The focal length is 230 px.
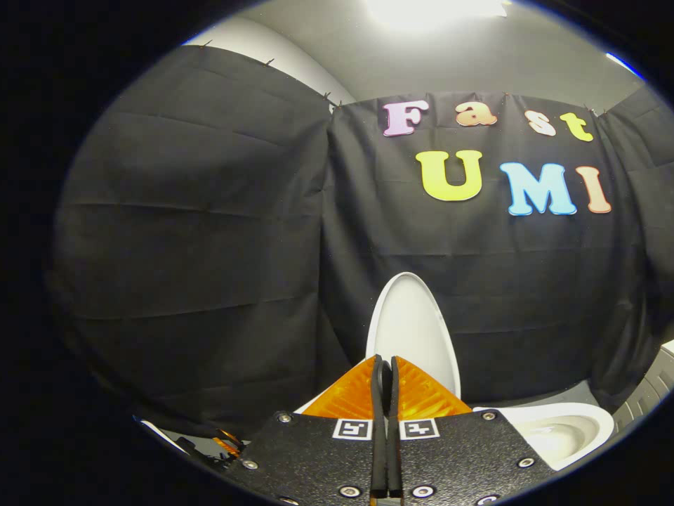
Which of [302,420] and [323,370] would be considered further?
[323,370]

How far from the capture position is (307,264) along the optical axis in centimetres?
108.1

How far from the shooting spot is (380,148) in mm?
1120

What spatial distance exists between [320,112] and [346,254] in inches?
42.64

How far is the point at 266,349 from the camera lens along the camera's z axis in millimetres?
835

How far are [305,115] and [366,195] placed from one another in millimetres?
717

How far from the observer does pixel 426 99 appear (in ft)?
3.44

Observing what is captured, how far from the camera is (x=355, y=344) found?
109.5 centimetres

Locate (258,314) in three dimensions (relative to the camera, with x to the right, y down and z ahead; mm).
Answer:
(-321, 267, 845)

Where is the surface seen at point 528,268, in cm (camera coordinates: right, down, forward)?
(81.8, 7.2, 74.3)

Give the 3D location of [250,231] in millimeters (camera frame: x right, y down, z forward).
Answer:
(-348, -98, 876)

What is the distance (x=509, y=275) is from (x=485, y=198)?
1.372 feet

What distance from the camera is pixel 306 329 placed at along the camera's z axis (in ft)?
3.30

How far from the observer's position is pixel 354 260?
1.11 meters

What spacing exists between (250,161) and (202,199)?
0.30 m

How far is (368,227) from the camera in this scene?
3.514ft

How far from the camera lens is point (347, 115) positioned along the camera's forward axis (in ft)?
4.09

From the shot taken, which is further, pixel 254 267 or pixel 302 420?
pixel 254 267

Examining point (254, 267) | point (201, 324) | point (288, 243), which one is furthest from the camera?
point (288, 243)

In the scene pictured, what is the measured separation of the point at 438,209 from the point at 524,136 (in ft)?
2.38

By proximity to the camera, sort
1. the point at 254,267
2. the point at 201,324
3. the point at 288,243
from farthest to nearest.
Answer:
the point at 288,243 > the point at 254,267 > the point at 201,324

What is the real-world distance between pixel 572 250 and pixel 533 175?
462 mm

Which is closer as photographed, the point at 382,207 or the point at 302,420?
the point at 302,420
